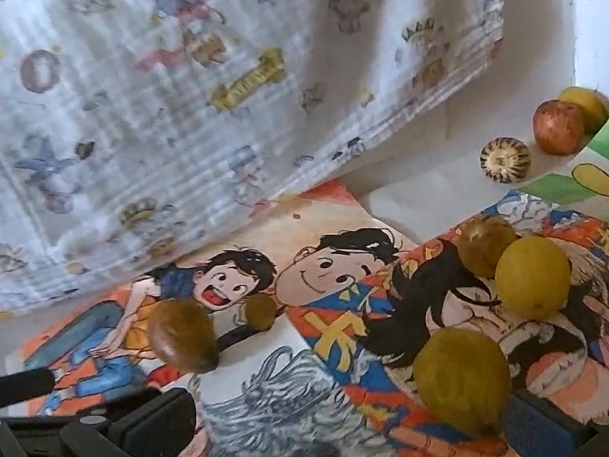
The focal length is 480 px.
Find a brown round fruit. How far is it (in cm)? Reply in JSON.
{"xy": [557, 125], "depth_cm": 47.1}
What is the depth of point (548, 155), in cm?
50.2
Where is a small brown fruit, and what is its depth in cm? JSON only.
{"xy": [182, 338], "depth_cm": 32.2}
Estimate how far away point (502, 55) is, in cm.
48.7
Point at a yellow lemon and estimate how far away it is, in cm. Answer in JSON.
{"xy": [532, 271], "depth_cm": 30.6}
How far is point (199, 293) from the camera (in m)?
0.423
